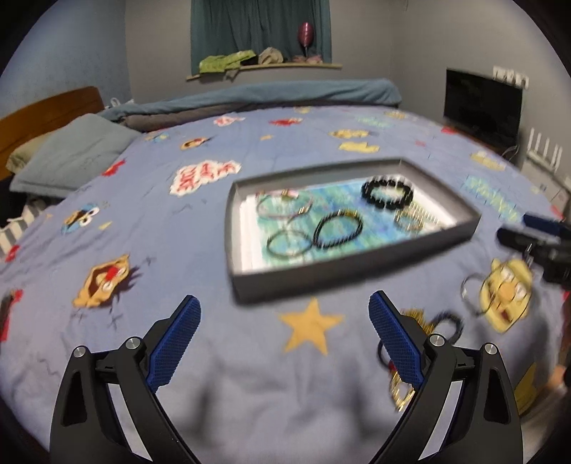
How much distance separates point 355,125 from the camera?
66.9cm

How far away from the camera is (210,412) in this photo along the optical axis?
0.116 metres

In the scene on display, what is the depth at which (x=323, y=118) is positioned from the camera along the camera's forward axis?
76.9 cm

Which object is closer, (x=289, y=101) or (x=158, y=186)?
(x=158, y=186)

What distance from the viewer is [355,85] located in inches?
40.19

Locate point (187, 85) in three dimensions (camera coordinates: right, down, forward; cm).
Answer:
(-99.3, -152.7, 168.7)

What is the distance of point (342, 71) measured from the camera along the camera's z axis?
183.4 centimetres

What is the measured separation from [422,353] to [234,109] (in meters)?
1.236

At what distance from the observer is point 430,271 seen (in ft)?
0.605

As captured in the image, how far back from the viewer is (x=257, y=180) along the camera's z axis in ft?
1.040

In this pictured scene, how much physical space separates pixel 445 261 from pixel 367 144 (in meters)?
0.404

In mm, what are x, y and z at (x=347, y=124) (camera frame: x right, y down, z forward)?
(220, -397, 687)

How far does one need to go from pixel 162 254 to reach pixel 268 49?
2.662 m

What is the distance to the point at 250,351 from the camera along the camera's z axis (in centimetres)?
15.2

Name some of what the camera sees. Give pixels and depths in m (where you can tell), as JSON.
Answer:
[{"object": "shallow grey cardboard tray", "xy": [357, 264], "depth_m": 0.179}, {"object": "slim dark beaded bracelet", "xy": [339, 228]}, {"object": "chunky black bead bracelet", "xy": [387, 192]}]

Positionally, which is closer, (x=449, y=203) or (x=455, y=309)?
(x=455, y=309)

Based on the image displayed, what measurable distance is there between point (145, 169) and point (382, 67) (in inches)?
103.42

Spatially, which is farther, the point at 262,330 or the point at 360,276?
the point at 360,276
